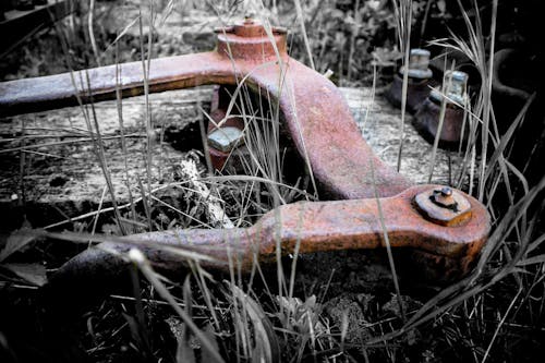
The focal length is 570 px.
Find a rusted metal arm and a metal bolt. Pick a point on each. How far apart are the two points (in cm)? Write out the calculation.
Rusted metal arm: at (307, 234), depth: about 53.4 cm
Metal bolt: at (444, 206), depth: about 56.6 cm
Gap across the image: about 13.8 cm
Depth gap = 56.6 - 53.4 = 3.2 cm
Straight-line distance = sqrt(gap across the image^2 + depth gap^2) = sqrt(13.8^2 + 3.2^2) = 14.2 cm
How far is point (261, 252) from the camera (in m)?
0.549
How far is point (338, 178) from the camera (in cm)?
65.8
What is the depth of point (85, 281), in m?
0.569
